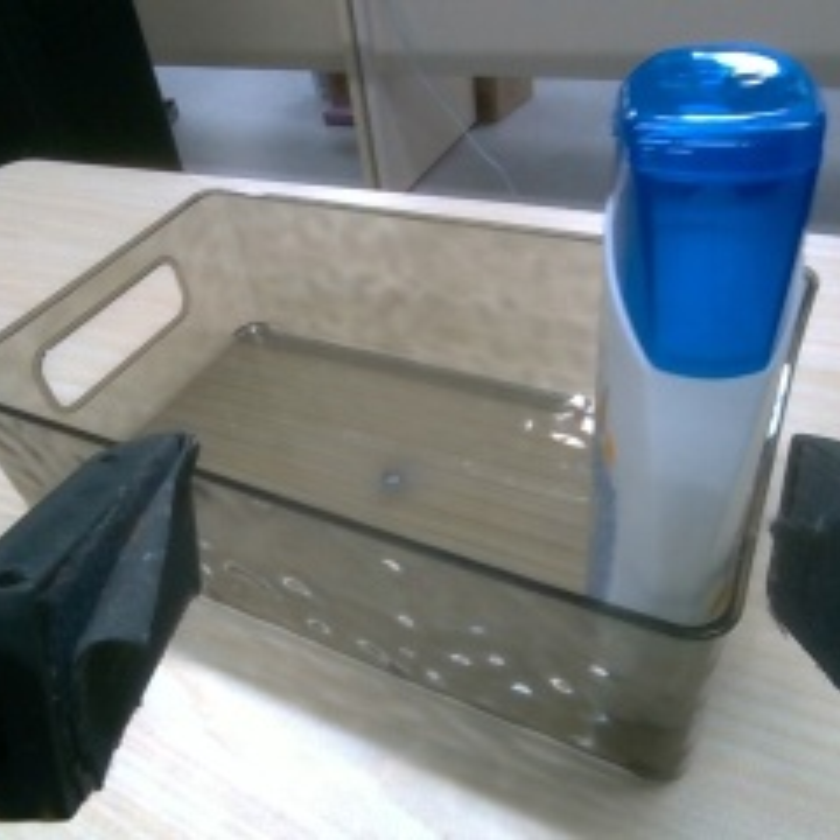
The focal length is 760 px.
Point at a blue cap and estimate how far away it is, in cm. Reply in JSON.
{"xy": [719, 120], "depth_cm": 11.4}
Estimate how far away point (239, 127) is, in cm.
236.2
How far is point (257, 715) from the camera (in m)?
0.236
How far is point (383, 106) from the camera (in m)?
1.642
